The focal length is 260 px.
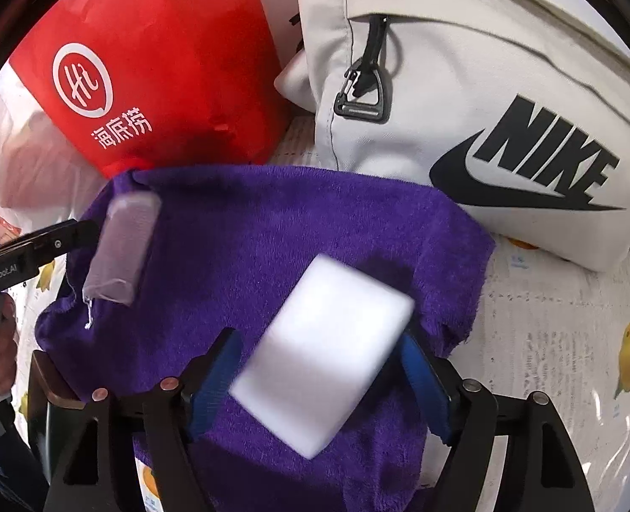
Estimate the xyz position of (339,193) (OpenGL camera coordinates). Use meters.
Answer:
(0.015, 0.039, -0.157)

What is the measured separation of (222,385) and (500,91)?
0.177m

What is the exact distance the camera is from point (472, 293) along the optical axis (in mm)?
105

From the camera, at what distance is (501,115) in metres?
0.088

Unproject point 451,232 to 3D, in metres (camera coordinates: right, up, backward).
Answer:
(0.074, 0.013, -0.126)

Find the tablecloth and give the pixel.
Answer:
(560,340)

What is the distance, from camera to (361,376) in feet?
0.313

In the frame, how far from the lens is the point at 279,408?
3.82 inches

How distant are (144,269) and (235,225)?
0.094 m

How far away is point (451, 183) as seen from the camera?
128mm

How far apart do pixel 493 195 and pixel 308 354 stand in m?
0.129

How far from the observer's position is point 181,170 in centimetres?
19.2

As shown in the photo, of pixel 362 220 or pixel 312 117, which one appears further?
pixel 312 117

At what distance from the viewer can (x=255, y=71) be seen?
0.169 metres

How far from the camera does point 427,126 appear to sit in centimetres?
11.2

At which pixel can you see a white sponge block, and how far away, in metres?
(324, 374), 0.099 metres

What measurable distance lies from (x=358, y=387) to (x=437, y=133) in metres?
0.125

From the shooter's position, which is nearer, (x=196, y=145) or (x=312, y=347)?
(x=312, y=347)

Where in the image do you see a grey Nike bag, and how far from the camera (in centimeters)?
(484, 116), 9.3 centimeters
